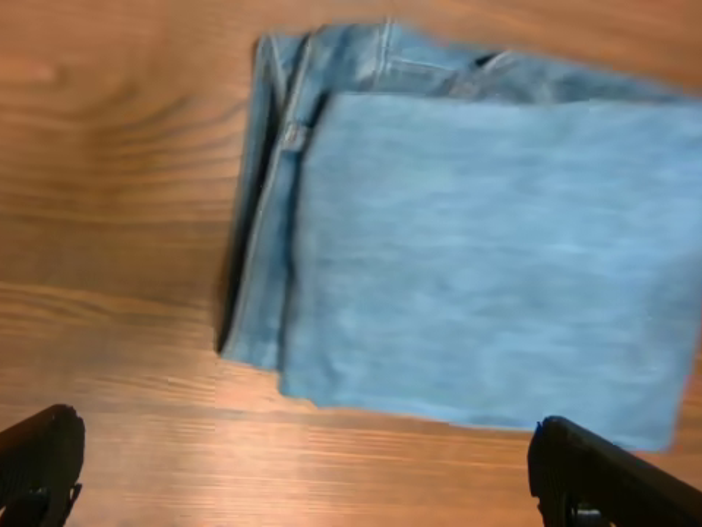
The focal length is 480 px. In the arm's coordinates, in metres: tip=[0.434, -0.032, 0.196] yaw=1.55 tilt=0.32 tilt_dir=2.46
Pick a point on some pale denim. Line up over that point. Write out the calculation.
Pale denim: pixel (489, 196)
Going straight down, the gripper lands at: (246, 258)
Error right in the picture ≈ 0.144 m
Error up in the picture ≈ 0.034 m
Picture right, in the arm's axes = (cos(yaw), sin(yaw)) = (cos(1.55), sin(1.55)) = (0.021, 1.000)
Picture up, in the arm's axes = (-sin(yaw), cos(yaw)) = (-1.000, 0.021)
Move = error right × picture right + error up × picture up = 0.144 × (0.021, 1.000) + 0.034 × (-1.000, 0.021) = (-0.031, 0.145) m
Goal = tip + move = (0.434, -0.032) + (-0.031, 0.145) = (0.403, 0.113) m
Distance to move = √((-0.031)² + 0.145²) = 0.148 m
Lined up already (within 0.02 m)? 0.148 ≥ 0.02, so no
